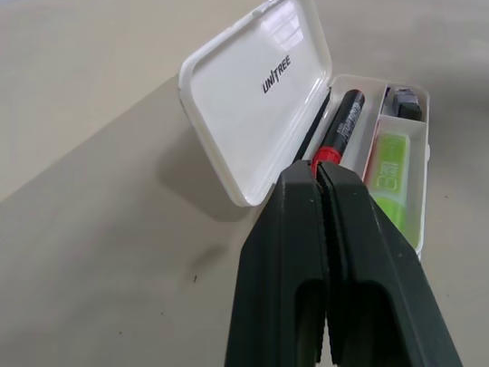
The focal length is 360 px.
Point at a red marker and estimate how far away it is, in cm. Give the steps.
Location: (330, 151)
Endpoints: (327, 128), (349, 139)
Apparent size = sqrt((349 - 327)**2 + (139 - 128)**2) = 25 px
True size ~ 1.6 cm
Distance = focal length * true size / apparent size = 360 * 1.6 / 25 = 23.0 cm
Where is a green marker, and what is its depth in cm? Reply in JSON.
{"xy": [387, 177], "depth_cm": 20.9}
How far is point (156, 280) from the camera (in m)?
0.162
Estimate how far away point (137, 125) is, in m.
0.264
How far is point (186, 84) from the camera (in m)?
0.142
